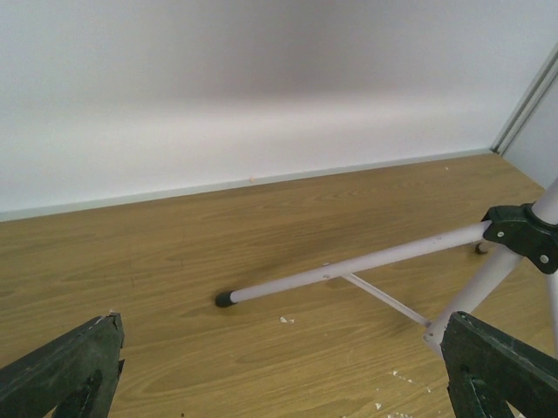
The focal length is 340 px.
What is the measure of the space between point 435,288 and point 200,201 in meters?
0.380

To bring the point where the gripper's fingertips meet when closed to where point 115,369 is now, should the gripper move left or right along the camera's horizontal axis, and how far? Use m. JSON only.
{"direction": "left", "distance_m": 0.045}

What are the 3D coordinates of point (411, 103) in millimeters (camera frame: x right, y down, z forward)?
(255, -209, 650)

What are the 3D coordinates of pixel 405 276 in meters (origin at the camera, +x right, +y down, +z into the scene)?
(0.186, 0.093, 0.494)

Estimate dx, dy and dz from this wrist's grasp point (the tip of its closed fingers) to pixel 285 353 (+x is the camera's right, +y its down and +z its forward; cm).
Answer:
(0.8, 12.8, 29.6)

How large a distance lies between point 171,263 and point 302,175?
0.307 m

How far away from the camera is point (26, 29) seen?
375 millimetres

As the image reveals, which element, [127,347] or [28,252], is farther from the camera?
[28,252]

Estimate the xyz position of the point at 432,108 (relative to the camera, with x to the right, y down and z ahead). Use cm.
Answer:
(31.1, -20.9, 68.0)

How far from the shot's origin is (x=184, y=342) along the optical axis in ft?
1.268

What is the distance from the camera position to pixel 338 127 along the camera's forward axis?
0.628 meters

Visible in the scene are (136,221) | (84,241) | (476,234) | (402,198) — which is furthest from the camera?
(402,198)

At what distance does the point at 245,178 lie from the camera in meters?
0.634

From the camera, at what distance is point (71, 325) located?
38.6 cm

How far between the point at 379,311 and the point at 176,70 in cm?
42.1

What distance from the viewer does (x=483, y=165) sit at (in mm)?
749

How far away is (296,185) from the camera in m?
0.617

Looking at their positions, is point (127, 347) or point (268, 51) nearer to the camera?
point (127, 347)

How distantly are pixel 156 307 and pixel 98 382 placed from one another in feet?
1.158

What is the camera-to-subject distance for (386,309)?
1.476 feet

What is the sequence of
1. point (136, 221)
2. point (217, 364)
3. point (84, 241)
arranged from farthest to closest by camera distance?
point (136, 221), point (84, 241), point (217, 364)

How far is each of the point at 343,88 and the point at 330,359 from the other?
0.421 meters

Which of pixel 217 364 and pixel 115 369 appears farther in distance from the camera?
pixel 217 364

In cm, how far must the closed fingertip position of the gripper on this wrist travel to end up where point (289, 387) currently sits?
31.1

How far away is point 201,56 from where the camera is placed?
45.9cm

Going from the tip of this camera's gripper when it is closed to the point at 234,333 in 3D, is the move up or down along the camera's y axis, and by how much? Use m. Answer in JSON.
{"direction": "down", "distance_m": 0.108}

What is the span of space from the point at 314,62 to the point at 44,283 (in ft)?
1.575
